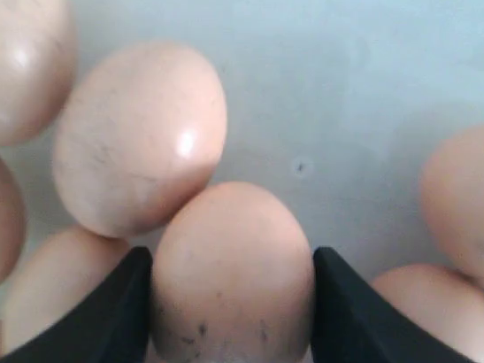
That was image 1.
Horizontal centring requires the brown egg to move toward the right.
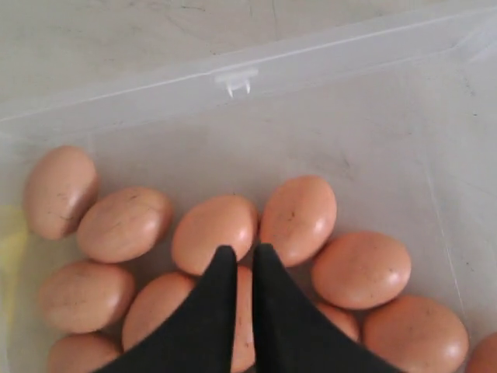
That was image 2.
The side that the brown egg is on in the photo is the left.
